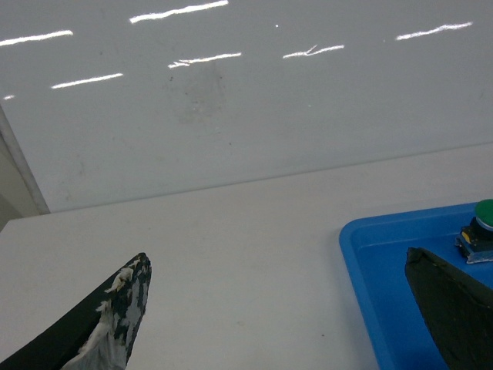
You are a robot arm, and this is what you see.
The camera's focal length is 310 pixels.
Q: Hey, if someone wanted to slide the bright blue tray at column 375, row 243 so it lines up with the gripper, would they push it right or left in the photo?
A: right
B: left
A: B: left
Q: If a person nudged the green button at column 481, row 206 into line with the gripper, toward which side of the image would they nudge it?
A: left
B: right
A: A: left
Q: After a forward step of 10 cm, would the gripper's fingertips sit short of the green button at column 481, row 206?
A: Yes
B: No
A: A: Yes
